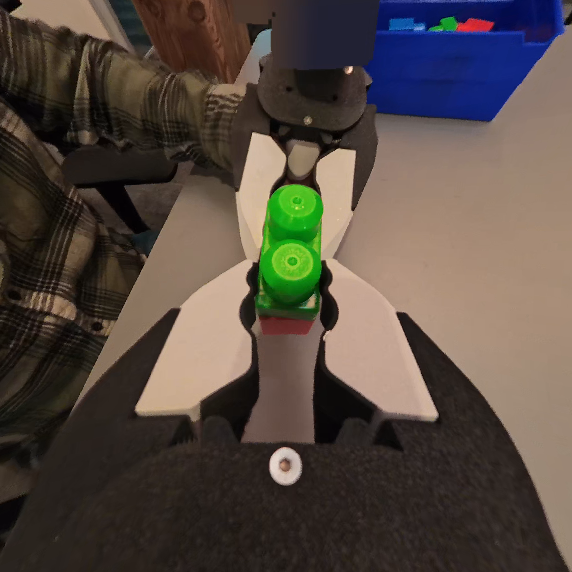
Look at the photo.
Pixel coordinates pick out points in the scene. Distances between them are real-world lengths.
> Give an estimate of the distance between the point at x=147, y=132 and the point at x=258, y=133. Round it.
10in
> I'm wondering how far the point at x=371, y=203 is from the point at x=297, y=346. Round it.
8in
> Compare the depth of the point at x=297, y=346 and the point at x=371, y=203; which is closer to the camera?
The point at x=297, y=346
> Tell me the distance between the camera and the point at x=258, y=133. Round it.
7in
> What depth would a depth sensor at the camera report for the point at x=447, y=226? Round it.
12in
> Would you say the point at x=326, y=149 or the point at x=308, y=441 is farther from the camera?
The point at x=308, y=441
